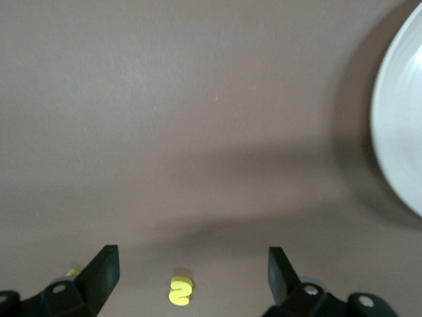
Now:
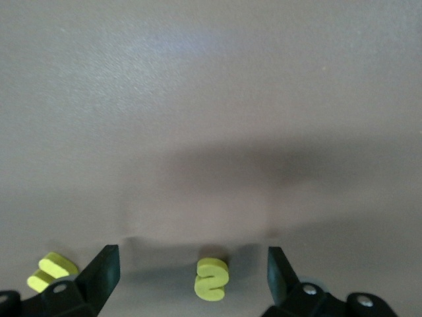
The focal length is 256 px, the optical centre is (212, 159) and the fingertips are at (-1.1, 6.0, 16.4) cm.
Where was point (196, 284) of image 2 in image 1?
[170, 294]
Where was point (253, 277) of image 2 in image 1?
[209, 290]
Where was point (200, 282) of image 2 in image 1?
[172, 293]
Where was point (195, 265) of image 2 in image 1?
[170, 280]
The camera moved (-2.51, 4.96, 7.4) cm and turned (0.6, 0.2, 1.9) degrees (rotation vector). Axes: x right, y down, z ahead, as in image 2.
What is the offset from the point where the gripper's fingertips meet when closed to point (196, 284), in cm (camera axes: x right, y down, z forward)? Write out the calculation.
Match in image 1: (170, 294)
Lens distortion: small
Without the rotation = (170, 294) rotated by (-0.6, -0.2, -1.9) degrees = (173, 299)
Disparity in x = 173 − 196 = -23 px
Pixels from centre = 173 − 212 = -39 px
Depth = (focal length × move right − pixels from centre × move ahead) ÷ disparity = (256 × (-2.51) − (-39) × 7.4) ÷ (-23) = (-642.56 − (-288.6)) ÷ (-23) = -353.96 ÷ (-23) = 15.4 cm
Right of the camera = (x − centre x) × depth ÷ focal length = (196 − 212) × 15.4 ÷ 256 = -1.0 cm
Down from the camera = (y − centre y) × depth ÷ focal length = (284 − 159) × 15.4 ÷ 256 = 7.5 cm
Offset = (right, down, depth) − fingertips = (-1.0, 7.5, 15.4) − (-1.1, 6.0, 16.4) = (0.1, 1.5, -1.0) cm
Is that point where the fingertips would close? maybe
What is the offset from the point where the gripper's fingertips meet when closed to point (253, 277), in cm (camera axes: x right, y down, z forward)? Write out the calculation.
Match in image 1: (209, 290)
Lens distortion: small
Without the rotation = (209, 290) rotated by (-0.6, -0.2, -1.9) degrees = (213, 293)
Disparity in x = 213 − 253 = -40 px
Pixels from centre = 213 − 212 = 1 px
Depth = (focal length × move right − pixels from centre × move ahead) ÷ disparity = (256 × (-2.51) − 1 × 7.4) ÷ (-40) = (-642.56 − 7.4) ÷ (-40) = -649.96 ÷ (-40) = 16.2 cm
Right of the camera = (x − centre x) × depth ÷ focal length = (253 − 212) × 16.2 ÷ 256 = 2.6 cm
Down from the camera = (y − centre y) × depth ÷ focal length = (277 − 159) × 16.2 ÷ 256 = 7.5 cm
Offset = (right, down, depth) − fingertips = (2.6, 7.5, 16.2) − (-1.1, 6.0, 16.4) = (3.7, 1.5, -0.2) cm
Is that point where the fingertips would close? maybe
